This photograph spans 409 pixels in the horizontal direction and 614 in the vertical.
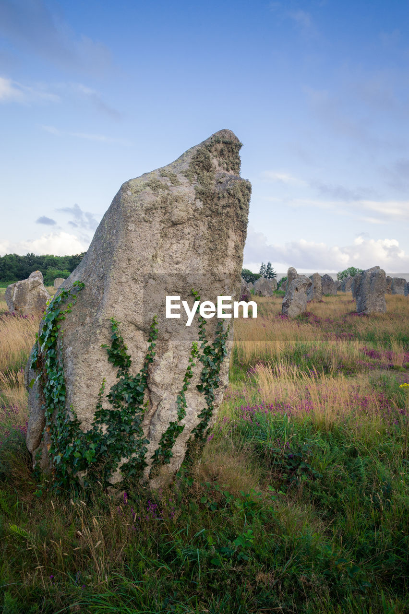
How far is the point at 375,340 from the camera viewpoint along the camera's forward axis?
12125 millimetres

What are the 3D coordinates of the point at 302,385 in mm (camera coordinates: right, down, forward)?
(1747, 1405, 6391)

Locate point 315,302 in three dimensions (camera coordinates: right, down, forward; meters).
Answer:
(7.83, -0.32, 25.42)

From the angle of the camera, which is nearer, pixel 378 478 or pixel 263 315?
pixel 378 478

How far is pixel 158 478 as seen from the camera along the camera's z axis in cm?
343

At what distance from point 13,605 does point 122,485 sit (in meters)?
1.17

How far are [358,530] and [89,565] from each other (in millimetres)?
2199

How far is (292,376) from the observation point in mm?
7332

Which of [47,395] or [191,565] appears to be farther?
[47,395]

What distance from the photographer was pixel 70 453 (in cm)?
319

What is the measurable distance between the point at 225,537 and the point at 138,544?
65cm

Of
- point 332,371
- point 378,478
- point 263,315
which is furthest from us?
point 263,315

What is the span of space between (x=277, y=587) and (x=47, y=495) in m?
2.13

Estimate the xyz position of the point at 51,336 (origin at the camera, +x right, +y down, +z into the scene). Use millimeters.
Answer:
(-1419, 270, 3334)

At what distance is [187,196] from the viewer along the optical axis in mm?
3387

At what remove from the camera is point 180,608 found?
2297 millimetres

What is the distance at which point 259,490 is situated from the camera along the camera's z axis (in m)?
3.31

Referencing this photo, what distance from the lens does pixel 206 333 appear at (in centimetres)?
357

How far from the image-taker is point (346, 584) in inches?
97.7

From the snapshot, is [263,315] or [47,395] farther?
[263,315]

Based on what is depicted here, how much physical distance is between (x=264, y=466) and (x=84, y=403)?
2.24m

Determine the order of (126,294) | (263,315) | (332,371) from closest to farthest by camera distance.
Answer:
(126,294) < (332,371) < (263,315)

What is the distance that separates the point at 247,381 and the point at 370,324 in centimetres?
908
